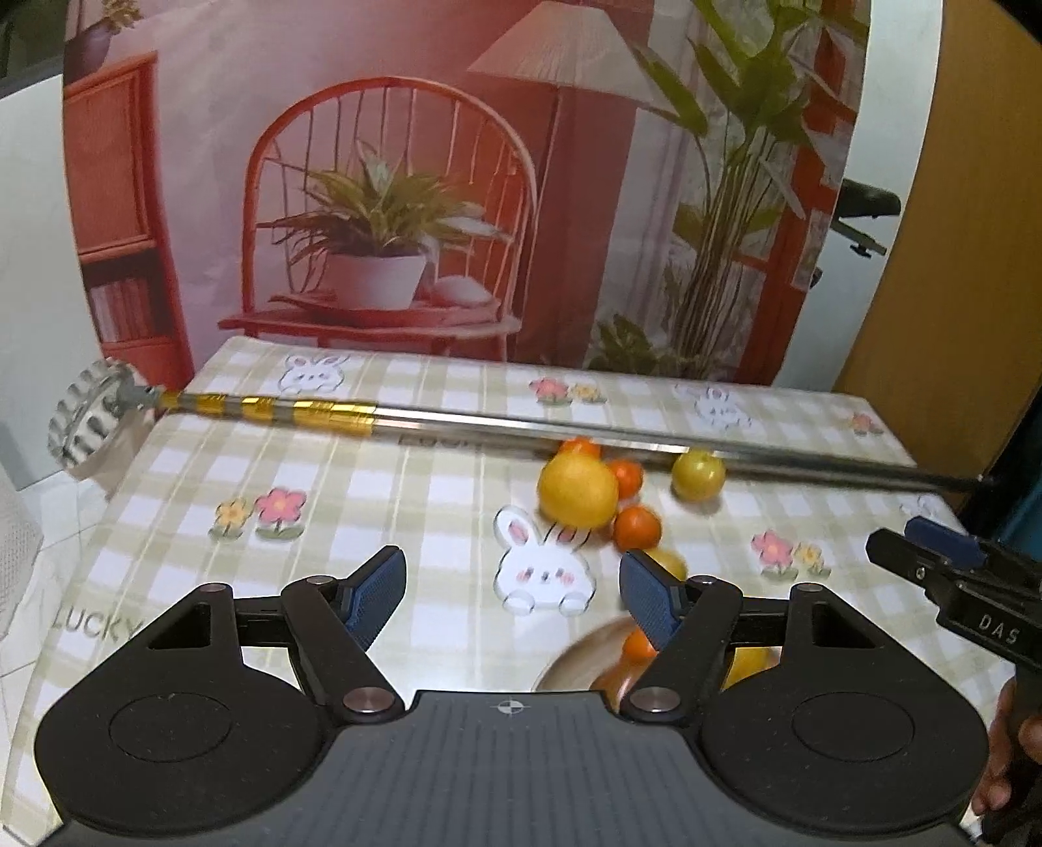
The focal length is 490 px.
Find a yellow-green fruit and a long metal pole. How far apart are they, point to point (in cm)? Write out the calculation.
Yellow-green fruit: at (577, 489), depth ≈ 34.8 cm
Long metal pole: at (349, 419), depth ≈ 41.7 cm
Gap across the image ≈ 19.9 cm
Depth gap = 41.7 - 34.8 = 6.9 cm
Distance = √(gap across the image² + depth gap²) = √(19.9² + 6.9²) = 21.1 cm
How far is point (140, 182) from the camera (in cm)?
46.4
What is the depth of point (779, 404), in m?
0.570
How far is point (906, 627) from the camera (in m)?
0.308
